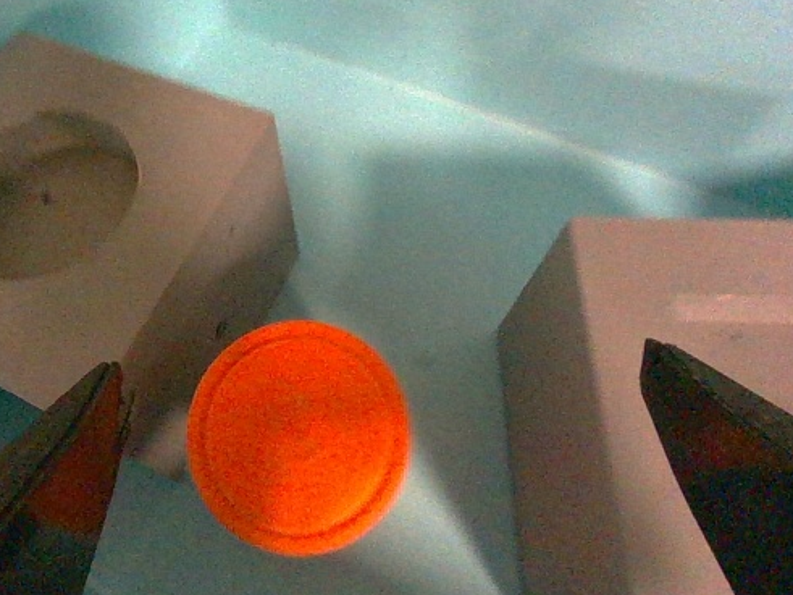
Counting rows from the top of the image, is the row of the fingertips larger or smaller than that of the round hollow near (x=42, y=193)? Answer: larger
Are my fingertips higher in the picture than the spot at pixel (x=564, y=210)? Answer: no
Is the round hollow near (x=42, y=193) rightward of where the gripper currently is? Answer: no
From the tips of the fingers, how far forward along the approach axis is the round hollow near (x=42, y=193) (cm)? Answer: about 8.1 cm
